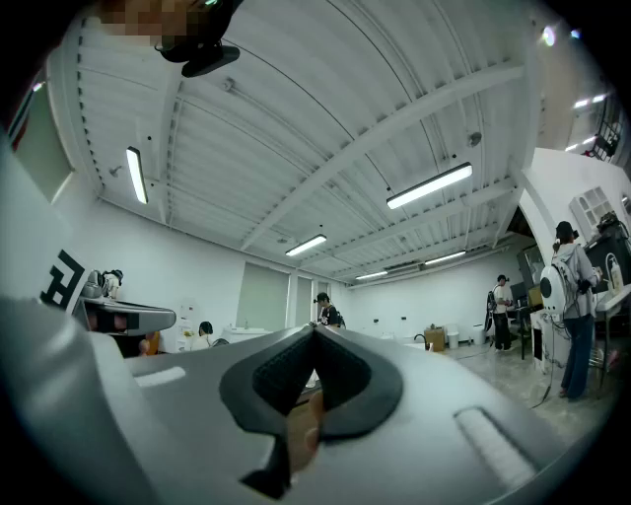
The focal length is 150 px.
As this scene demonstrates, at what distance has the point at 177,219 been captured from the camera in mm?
2565

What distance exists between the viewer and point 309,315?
15.860 ft

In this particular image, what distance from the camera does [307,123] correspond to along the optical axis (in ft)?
3.97

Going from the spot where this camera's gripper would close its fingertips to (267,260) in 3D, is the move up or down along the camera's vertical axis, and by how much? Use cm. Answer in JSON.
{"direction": "down", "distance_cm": 18.7}

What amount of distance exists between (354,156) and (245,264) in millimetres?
3577

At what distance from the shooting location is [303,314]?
4673 millimetres

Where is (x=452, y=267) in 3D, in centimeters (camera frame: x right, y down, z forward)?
(420.0, 46.2, 360.3)

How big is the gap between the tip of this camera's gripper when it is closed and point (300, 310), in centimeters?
489.9

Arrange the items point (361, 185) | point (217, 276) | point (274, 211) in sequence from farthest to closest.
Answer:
point (217, 276), point (274, 211), point (361, 185)

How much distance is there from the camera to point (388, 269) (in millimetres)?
4695

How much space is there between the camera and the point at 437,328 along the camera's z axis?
333.8cm

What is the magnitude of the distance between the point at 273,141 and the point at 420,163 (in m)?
1.79

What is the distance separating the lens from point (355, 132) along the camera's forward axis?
127.5cm

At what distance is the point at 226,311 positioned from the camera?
119.14 inches

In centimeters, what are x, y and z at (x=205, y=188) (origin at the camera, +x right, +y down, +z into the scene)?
(-172.0, -100.5, 192.6)

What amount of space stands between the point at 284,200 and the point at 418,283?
4733mm

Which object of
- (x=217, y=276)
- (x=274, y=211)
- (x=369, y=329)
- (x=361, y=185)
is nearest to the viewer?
(x=361, y=185)

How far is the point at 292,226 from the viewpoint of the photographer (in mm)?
2923

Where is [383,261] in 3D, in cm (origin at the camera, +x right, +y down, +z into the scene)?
(212.7, 28.7, 441.2)

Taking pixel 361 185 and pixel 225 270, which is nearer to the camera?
pixel 361 185

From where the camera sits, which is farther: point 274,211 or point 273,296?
point 273,296

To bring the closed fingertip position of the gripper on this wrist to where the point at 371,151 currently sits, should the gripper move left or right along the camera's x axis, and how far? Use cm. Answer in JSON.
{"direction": "right", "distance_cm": 65.1}

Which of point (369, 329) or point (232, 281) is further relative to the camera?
point (369, 329)

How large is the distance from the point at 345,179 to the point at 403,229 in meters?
1.57

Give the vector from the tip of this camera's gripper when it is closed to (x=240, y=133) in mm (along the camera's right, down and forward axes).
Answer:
(-798, -1333, 1140)

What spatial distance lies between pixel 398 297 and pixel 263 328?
439.5 centimetres

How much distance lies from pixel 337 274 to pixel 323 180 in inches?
160.37
